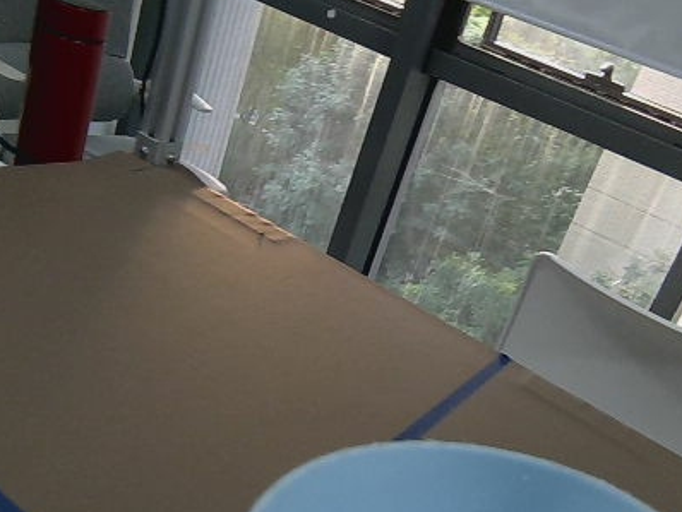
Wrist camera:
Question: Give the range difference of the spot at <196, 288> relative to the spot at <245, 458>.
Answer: Around 6.1 in

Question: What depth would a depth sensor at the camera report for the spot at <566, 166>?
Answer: Around 79.4 in

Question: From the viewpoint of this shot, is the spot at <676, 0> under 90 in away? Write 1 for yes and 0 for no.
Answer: 1

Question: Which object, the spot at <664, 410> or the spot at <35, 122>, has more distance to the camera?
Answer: The spot at <664, 410>

